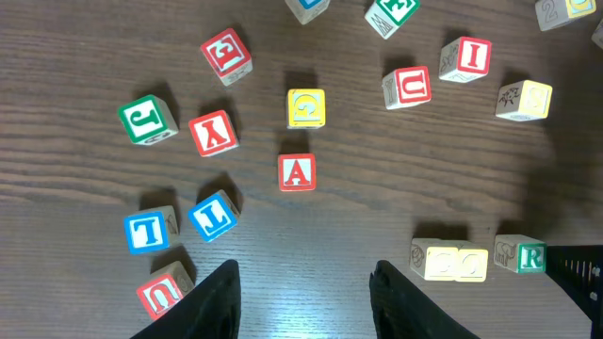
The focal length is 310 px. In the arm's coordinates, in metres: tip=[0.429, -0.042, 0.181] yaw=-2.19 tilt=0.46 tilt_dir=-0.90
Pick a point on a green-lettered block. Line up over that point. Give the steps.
Green-lettered block: pixel (520, 250)
Spot straight below the gripper: (273, 203)
Error right in the image ≈ 0.227 m
Error up in the image ≈ -0.042 m
Image right, in the arm's axes = (cos(yaw), sin(yaw)) = (cos(-2.19), sin(-2.19)) = (-0.580, -0.814)
Image up, in the arm's axes = (-sin(yaw), cos(yaw)) = (0.814, -0.580)
Move = error right * image right + error up * image up = 0.227 * (-0.580, -0.814) + (-0.042) * (0.814, -0.580) = (-0.166, -0.160) m
Goal = tip + move = (0.429, -0.042) + (-0.166, -0.160) = (0.263, -0.202) m
Distance to move = sqrt((-0.166)^2 + (-0.160)^2) = 0.231 m
Lined up already (within 0.02 m)? 0.231 >= 0.02, so no
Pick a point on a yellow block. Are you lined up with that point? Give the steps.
Yellow block: pixel (306, 109)
Spot straight below the gripper: (273, 203)
Error right in the image ≈ 0.024 m
Error up in the image ≈ 0.081 m
Image right, in the arm's axes = (cos(yaw), sin(yaw)) = (cos(-2.19), sin(-2.19)) = (-0.580, -0.814)
Image up, in the arm's axes = (-sin(yaw), cos(yaw)) = (0.814, -0.580)
Move = error right * image right + error up * image up = 0.024 * (-0.580, -0.814) + 0.081 * (0.814, -0.580) = (0.052, -0.067) m
Goal = tip + move = (0.429, -0.042) + (0.052, -0.067) = (0.481, -0.109) m
Distance to move = sqrt(0.052^2 + (-0.067)^2) = 0.085 m
Lined up (within 0.02 m)? 0.085 >= 0.02, so no
